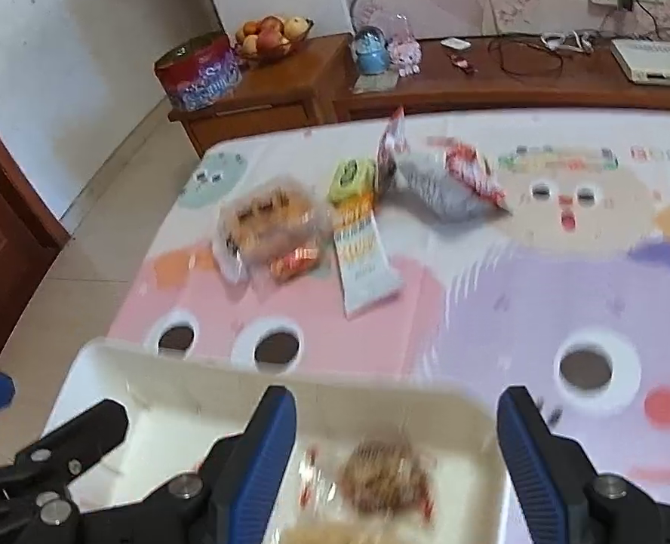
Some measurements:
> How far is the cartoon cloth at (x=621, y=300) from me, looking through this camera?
0.32m
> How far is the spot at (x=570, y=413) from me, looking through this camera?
0.27m
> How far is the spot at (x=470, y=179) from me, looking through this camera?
0.37m
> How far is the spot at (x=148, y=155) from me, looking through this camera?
2.29m
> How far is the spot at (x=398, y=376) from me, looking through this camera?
0.34m
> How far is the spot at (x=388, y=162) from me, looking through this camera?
0.42m
